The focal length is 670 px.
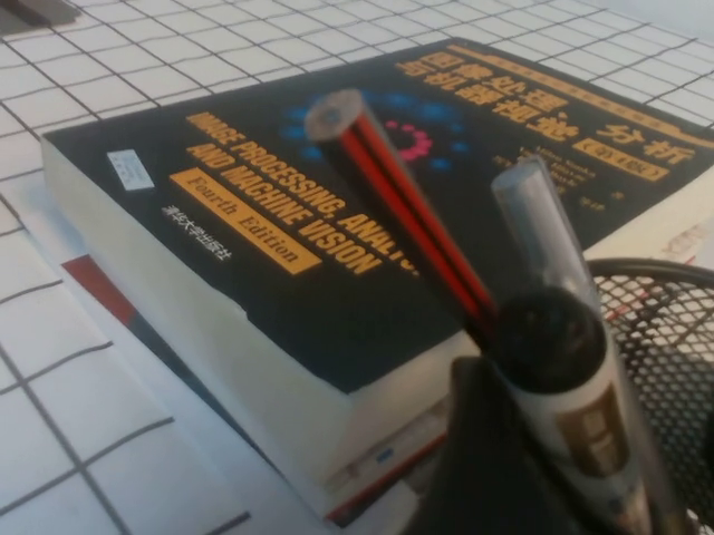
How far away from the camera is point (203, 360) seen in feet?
0.777

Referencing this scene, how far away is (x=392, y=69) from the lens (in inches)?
14.61

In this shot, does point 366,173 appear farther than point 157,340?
No

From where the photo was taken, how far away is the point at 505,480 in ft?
0.156

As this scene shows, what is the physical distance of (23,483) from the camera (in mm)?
218

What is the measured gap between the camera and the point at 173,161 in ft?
0.888

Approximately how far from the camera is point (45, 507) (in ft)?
0.695

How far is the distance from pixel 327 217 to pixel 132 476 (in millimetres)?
110

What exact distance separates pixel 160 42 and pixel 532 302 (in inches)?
19.87

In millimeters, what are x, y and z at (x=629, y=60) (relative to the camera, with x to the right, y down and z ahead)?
(243, -186, 588)

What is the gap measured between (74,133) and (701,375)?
0.802 ft

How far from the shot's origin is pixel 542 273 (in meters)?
0.147

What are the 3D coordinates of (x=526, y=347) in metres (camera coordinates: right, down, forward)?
(0.025, 0.010, 0.095)

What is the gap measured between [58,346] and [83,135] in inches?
3.41

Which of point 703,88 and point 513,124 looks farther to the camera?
point 703,88

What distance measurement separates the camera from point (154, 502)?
8.49 inches

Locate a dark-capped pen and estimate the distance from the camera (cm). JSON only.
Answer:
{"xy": [558, 357], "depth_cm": 9.3}

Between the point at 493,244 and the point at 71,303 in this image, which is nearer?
the point at 493,244
